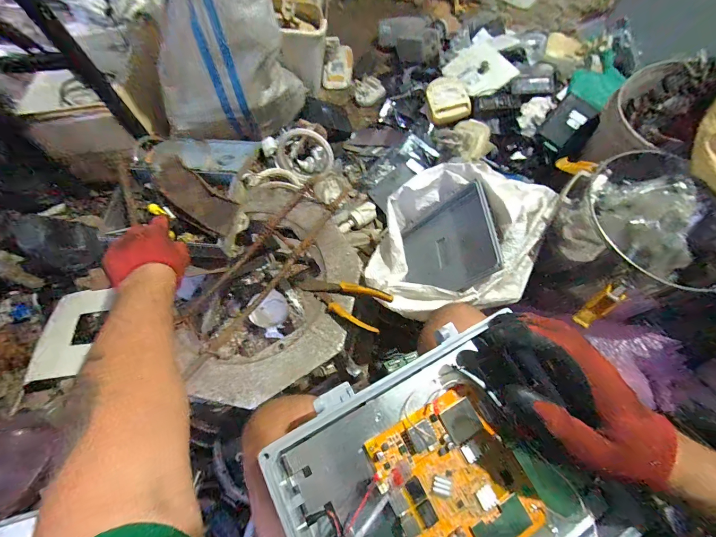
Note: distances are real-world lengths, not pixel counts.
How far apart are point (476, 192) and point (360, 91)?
0.782 meters

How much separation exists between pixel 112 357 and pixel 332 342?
11.80 inches

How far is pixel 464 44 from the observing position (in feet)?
3.682

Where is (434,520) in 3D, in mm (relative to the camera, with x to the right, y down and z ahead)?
(67, 219, 269)

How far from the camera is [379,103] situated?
3.753ft

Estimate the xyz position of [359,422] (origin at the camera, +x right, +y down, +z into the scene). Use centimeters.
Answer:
(0.2, 25.9, 52.1)

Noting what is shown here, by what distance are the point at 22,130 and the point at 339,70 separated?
3.274 ft

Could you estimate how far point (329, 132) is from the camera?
1.115 meters

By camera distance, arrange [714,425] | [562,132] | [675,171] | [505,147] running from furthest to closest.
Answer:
[505,147] → [562,132] → [714,425] → [675,171]

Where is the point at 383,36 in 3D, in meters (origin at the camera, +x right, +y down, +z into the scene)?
(0.099, -0.908, 1.206)

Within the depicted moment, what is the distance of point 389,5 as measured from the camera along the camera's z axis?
1.421 metres

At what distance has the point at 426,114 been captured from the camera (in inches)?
38.69

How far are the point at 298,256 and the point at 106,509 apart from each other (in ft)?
1.400

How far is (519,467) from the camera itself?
0.292 meters

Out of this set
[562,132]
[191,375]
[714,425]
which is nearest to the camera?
[191,375]

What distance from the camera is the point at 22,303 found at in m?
0.884

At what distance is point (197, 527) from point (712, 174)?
896 mm

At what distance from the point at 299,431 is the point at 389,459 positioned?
0.088 m

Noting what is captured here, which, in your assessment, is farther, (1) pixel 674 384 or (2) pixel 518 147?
(2) pixel 518 147

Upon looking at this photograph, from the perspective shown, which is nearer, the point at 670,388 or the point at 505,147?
the point at 670,388

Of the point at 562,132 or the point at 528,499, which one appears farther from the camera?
the point at 562,132

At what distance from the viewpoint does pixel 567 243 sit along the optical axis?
0.667 meters

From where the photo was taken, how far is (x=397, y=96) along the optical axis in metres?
1.117
